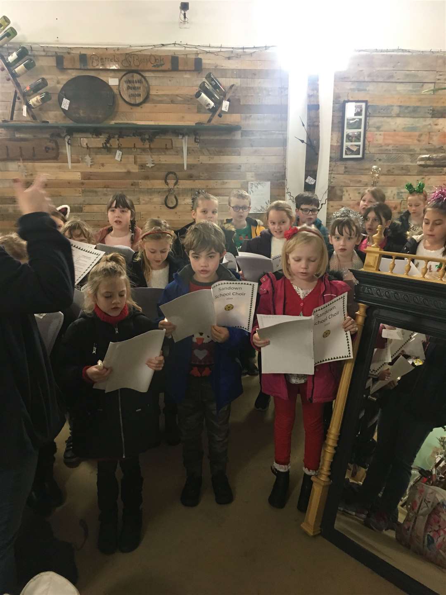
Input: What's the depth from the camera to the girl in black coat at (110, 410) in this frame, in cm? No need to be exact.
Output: 191
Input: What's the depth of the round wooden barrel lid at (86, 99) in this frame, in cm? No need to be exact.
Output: 437
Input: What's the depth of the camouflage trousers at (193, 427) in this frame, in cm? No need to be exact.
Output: 217
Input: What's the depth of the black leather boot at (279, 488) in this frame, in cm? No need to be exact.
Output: 216
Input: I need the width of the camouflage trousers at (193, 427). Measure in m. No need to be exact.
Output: 0.21
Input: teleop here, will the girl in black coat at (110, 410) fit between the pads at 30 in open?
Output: Yes
